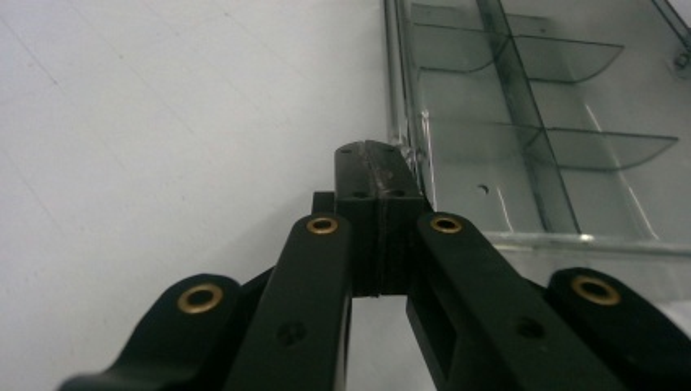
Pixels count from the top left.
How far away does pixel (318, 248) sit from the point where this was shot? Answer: It's 2.8in away.
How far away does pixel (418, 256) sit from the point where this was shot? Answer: It's 3.0in away.
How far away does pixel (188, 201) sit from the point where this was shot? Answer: It's 5.4in away.
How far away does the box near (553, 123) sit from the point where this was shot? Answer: It's 7.6in away.
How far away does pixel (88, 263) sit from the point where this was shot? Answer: It's 4.7in away.
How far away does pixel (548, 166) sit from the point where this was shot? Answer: It's 6.9in away.
